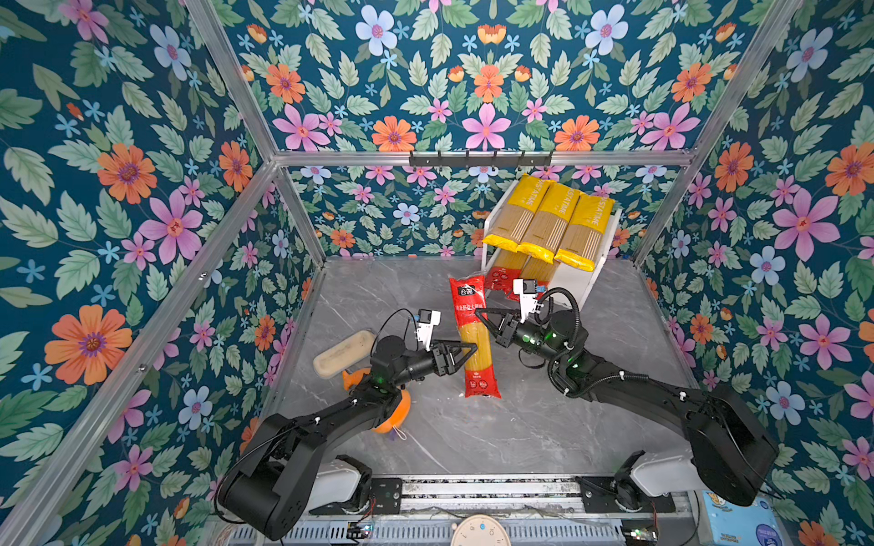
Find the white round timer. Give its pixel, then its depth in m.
(478, 529), 0.694 m
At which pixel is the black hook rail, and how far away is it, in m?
(523, 160), 0.936 m
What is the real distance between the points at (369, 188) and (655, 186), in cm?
89.0
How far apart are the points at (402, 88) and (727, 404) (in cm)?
90.0
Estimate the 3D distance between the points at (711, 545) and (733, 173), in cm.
84.0
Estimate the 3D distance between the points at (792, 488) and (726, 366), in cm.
27.8
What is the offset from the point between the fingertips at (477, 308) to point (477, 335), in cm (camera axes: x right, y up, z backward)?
0.0, -5.9, 0.1
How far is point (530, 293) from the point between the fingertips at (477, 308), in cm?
12.4
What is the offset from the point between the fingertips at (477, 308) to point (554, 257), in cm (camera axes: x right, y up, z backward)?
17.4, 11.5, -1.2
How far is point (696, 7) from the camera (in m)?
0.70
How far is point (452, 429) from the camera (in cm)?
85.9
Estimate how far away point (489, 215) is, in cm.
82.8
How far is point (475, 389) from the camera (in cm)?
76.3
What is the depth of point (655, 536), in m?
0.71
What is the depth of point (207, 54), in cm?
73.7
